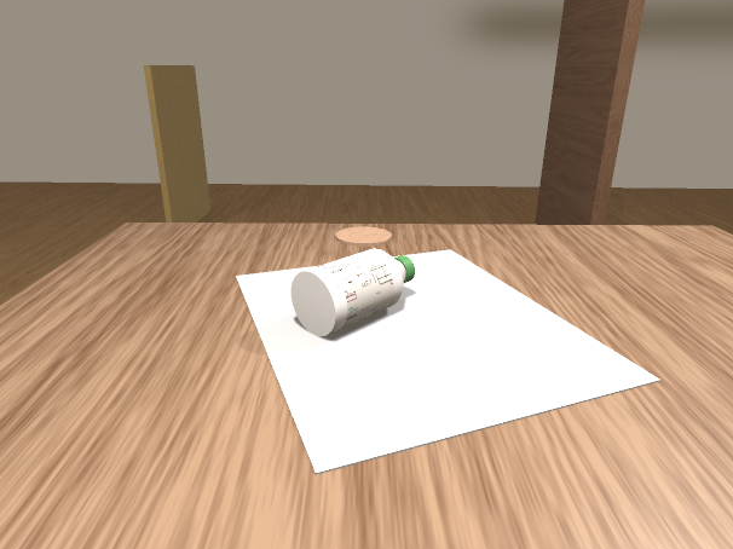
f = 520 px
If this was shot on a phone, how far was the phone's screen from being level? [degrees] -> 69°
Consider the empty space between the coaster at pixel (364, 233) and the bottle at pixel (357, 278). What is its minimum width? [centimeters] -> 17.4 centimeters
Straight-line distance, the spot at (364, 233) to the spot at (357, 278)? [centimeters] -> 31.5 centimeters
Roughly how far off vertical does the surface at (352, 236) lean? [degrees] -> 89°
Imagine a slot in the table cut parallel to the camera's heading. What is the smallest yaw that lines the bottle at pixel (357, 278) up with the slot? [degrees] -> 44°
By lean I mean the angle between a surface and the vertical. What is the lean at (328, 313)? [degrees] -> 0°
